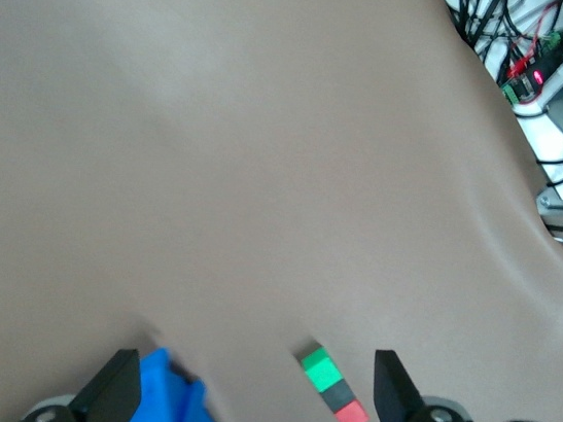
what is distance of the green cube seen at (317, 370) to the camera
(1) 240 millimetres
(2) 523 millimetres
(2) 523 millimetres
So how far away from us is point (402, 35) in this picture?
(1) 539 millimetres
(2) 266 millimetres
(3) 1091 millimetres
(4) 2211 millimetres
(1) 539 millimetres
How far is point (61, 195) from me, looking through this camera?
(1) 1026 millimetres
(2) 2067 millimetres
(3) 4163 millimetres
(4) 510 millimetres
(4) 510 millimetres
What is the Euclidean distance between point (402, 35) and the green cube seen at (317, 370)?
(1) 2075 millimetres
(2) 461 millimetres
(3) 979 millimetres
(4) 4401 millimetres
(2) 461 millimetres
Check whether the distance from the camera to point (218, 203) is below 200 millimetres.
(1) No
(2) Yes
(1) No
Estimate the true distance between point (403, 355) and point (62, 32).
(1) 622 millimetres
(2) 443 millimetres
(1) 622 millimetres
Tell me how far into the scene point (62, 32) sits, measured from the camera.
(1) 254 millimetres
(2) 504 millimetres
(2) 504 millimetres
please estimate depth for point (27, 71)
(1) 502 millimetres
(2) 282 millimetres
(1) 502 millimetres
